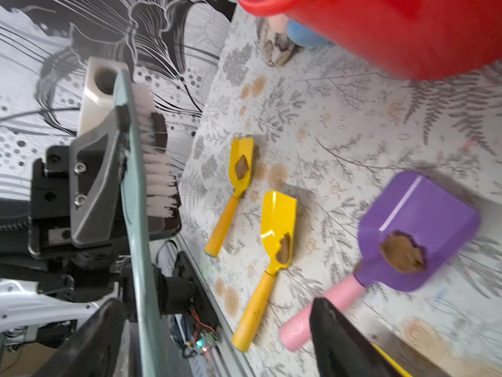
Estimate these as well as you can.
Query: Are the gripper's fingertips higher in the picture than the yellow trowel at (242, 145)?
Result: no
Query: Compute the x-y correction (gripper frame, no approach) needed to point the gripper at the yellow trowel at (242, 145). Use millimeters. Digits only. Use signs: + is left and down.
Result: -43, 70
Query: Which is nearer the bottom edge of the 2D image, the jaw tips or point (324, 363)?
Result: point (324, 363)
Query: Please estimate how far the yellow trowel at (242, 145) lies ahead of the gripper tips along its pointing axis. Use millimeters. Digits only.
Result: 348
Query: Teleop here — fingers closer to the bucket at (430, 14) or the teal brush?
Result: teal brush
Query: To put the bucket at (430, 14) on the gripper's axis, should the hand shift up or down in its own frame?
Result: up
